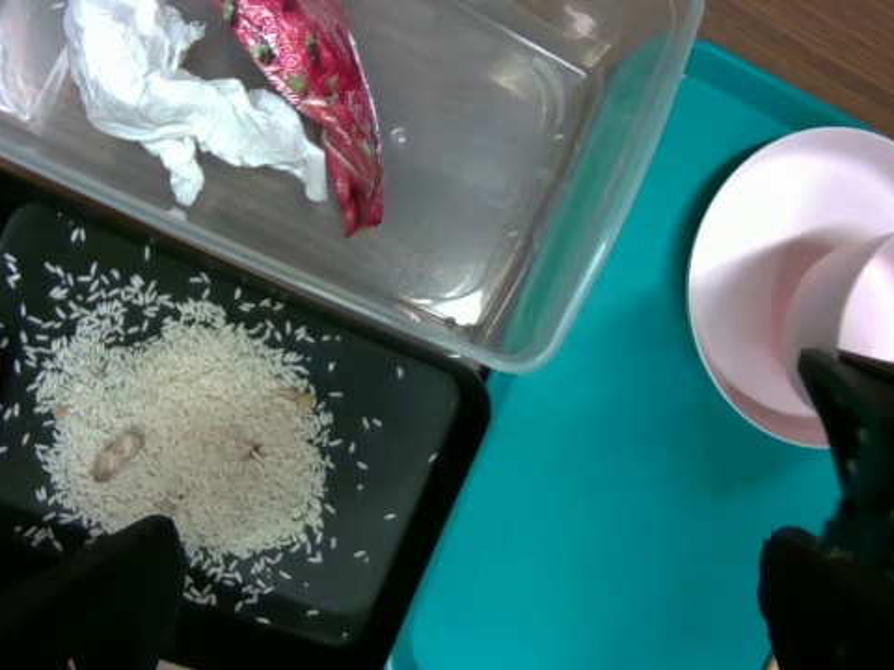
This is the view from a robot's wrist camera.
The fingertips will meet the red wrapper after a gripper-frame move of 8.6 centimetres to the left, 7.7 centimetres up and 24.5 centimetres forward.
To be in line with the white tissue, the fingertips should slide 13.9 centimetres to the left.
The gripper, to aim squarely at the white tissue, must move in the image up.
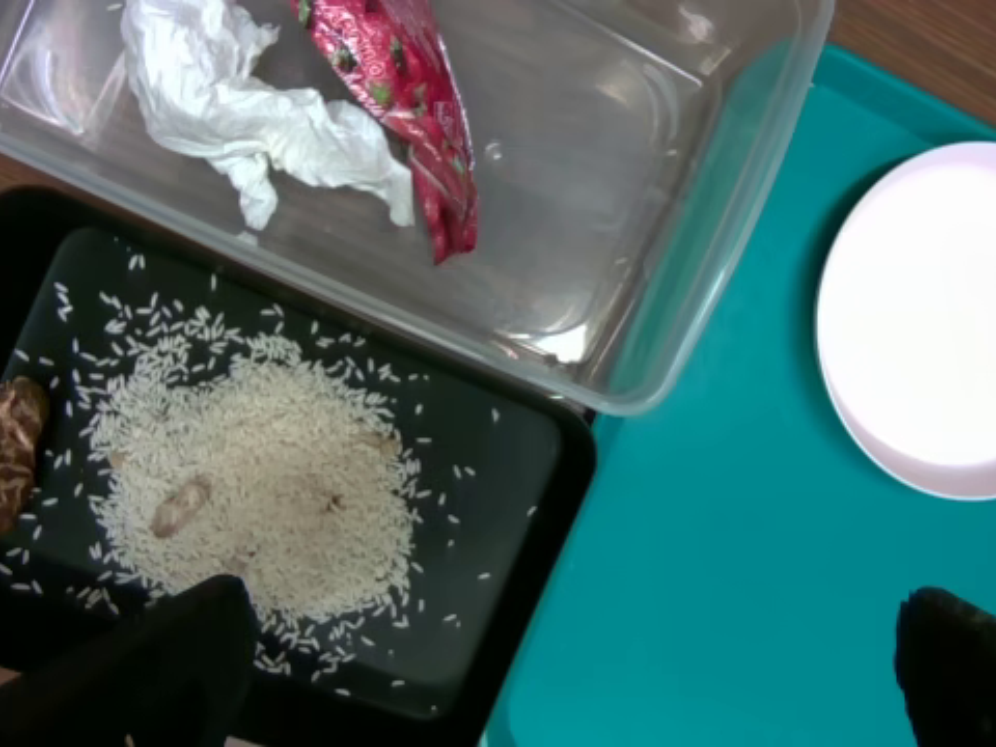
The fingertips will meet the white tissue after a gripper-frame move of 14.3 centimetres to the left, 4.8 centimetres up and 21.1 centimetres forward.
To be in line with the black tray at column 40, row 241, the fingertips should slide 23.6 centimetres to the left.
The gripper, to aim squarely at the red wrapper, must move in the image up.
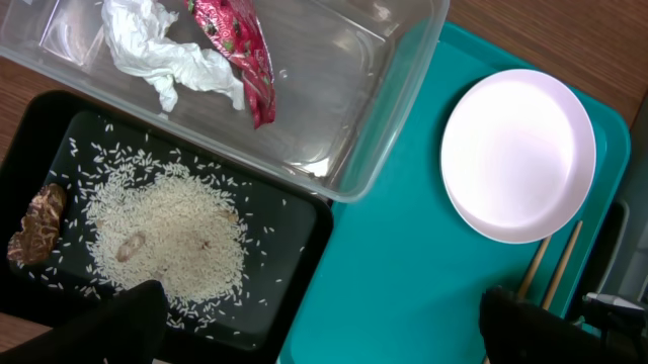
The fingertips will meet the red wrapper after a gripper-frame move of 8.6 centimetres to the left, 7.7 centimetres up and 24.5 centimetres forward.
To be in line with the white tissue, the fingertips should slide 13.9 centimetres to the left.
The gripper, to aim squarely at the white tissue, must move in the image up.
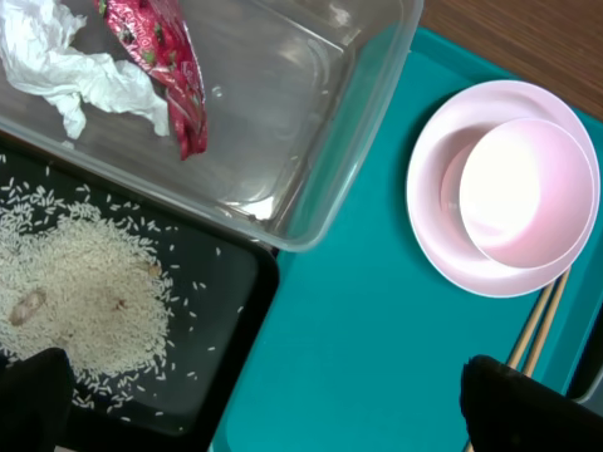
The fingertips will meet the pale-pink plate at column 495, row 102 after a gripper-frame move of 19.6 centimetres to the right, 1.5 centimetres up and 29.2 centimetres forward.
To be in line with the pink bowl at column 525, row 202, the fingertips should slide 23.2 centimetres to the right.
